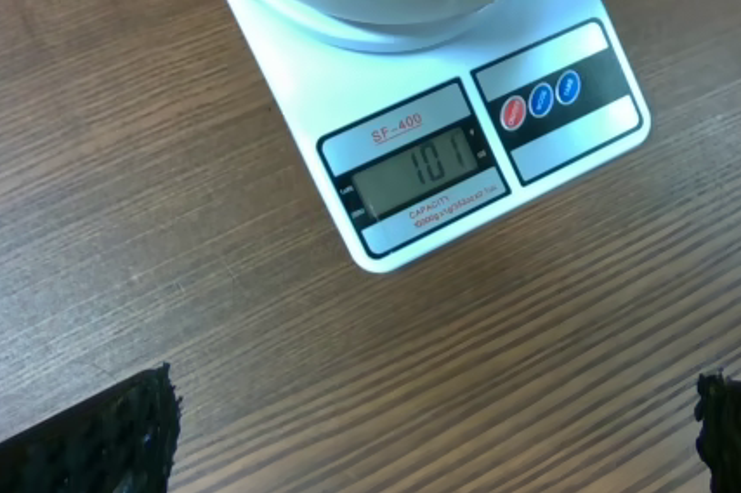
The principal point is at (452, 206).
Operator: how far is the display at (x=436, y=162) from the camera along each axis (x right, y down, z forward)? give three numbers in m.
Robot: [-0.007, -0.019, 0.242]
